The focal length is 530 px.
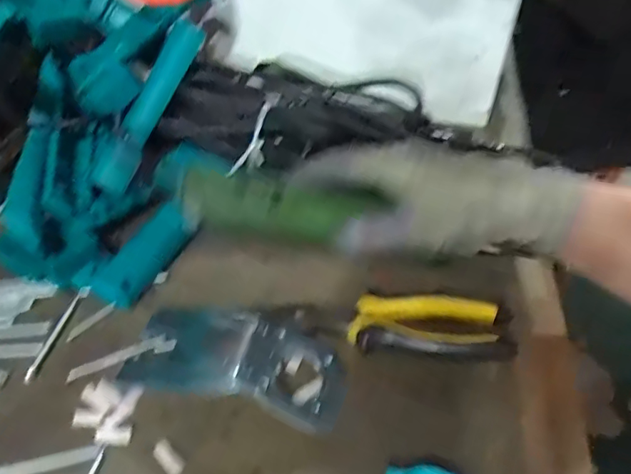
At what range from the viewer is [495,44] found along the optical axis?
1.594 ft

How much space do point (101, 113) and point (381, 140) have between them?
240 millimetres

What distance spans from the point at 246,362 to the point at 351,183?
130 mm

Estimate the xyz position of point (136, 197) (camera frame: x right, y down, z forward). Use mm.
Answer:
(-146, -32, 435)

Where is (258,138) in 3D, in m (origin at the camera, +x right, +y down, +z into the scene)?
(-0.048, -0.082, 0.443)

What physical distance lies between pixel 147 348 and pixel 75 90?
0.769 feet

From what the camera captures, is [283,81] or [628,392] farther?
[628,392]

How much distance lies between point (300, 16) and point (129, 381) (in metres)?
0.38

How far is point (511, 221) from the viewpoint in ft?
1.05

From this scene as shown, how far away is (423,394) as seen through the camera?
1.102ft

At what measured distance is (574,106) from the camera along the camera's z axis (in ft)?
3.31

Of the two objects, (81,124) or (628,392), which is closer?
(81,124)

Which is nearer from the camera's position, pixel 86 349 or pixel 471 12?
pixel 86 349

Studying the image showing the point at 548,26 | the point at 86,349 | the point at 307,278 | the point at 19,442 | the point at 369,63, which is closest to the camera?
the point at 19,442

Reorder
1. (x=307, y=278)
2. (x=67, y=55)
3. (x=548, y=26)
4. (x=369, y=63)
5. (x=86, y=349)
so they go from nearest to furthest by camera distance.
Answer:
(x=86, y=349), (x=307, y=278), (x=67, y=55), (x=369, y=63), (x=548, y=26)

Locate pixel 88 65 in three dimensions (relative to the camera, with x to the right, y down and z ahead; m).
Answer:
(-0.193, -0.146, 0.453)

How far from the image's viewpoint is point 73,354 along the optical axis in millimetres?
347

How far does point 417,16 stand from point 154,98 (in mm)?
243

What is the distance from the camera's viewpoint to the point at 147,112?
45.0 cm

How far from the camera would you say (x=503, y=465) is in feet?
0.98

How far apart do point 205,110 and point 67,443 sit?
0.28 metres

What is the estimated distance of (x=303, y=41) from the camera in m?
0.54

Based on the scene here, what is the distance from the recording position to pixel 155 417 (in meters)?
0.31
